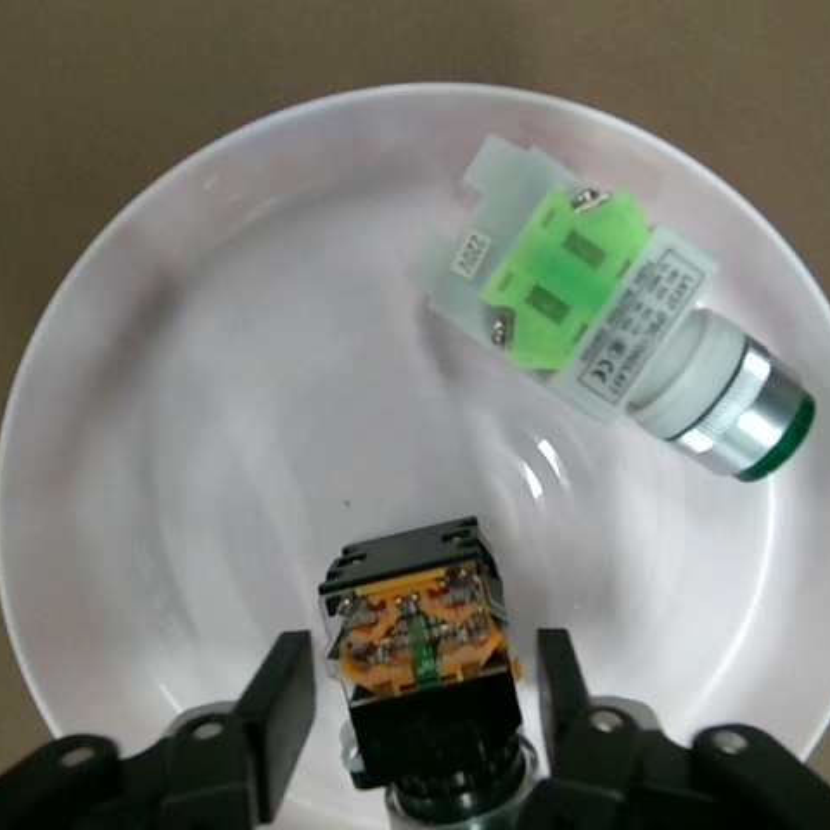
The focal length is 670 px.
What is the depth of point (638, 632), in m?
0.160
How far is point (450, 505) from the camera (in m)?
0.156
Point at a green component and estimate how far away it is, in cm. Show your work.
Pixel: (569, 258)
Edge pixels: (507, 350), (612, 193)
Size in the image = √((612 − 507)² + (350 − 193)²) = 189 px
Actual size ≈ 3.4 cm
Distance = focal length × actual size ÷ size in the image = 670 × 3.4 ÷ 189 = 12.1 cm
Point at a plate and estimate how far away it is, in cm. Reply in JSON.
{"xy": [242, 398], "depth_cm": 15.0}
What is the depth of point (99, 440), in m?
0.145
